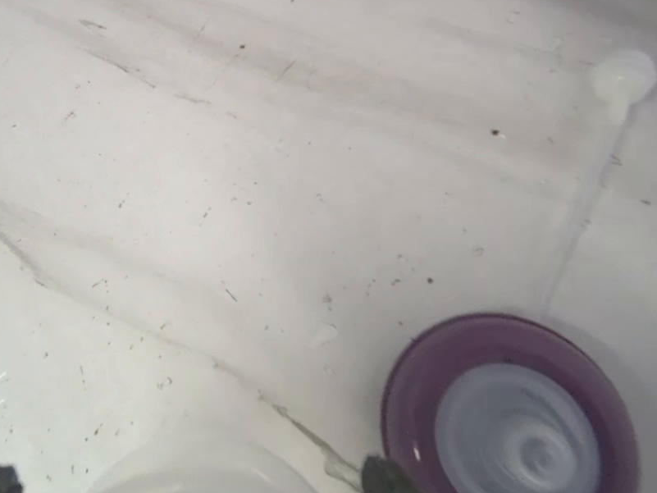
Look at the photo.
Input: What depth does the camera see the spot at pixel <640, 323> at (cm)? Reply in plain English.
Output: Estimated at 21.1cm.
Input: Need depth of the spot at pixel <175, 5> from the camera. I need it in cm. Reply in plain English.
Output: Around 25.3cm.
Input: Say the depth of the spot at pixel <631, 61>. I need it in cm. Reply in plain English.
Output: It's roughly 21.9cm from the lens.
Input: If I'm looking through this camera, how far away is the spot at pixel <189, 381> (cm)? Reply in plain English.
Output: 20.8cm, roughly.
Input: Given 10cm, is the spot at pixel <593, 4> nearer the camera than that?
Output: no
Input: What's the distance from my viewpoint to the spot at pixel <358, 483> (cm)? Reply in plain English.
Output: Estimated at 19.9cm.
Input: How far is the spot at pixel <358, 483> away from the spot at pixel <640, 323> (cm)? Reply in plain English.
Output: approx 10.2cm
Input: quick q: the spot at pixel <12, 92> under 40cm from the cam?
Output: yes
